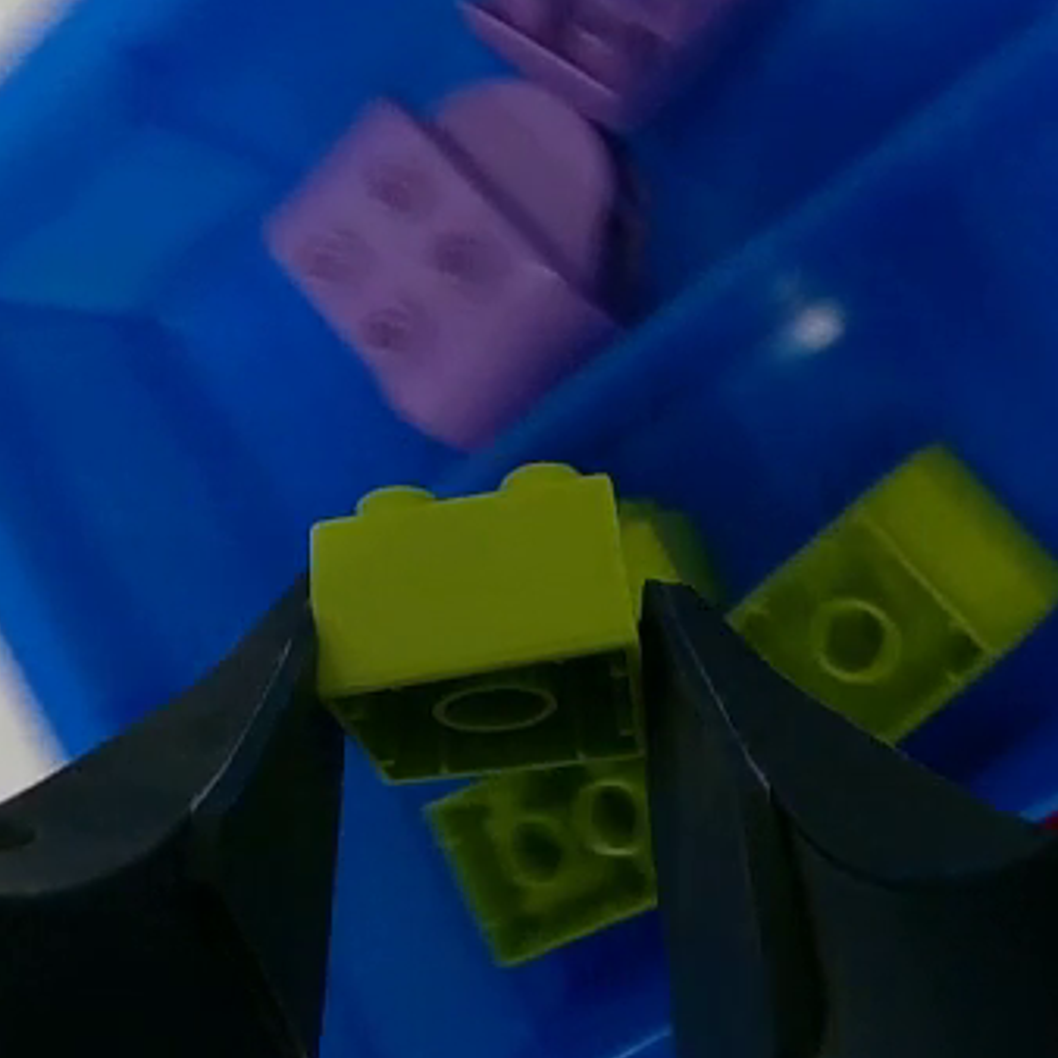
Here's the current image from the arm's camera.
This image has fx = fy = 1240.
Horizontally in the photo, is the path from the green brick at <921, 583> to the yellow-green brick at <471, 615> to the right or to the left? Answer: left
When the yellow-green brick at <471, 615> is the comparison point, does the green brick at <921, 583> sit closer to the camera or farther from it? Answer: farther
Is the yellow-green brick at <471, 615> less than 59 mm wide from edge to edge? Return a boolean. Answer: true
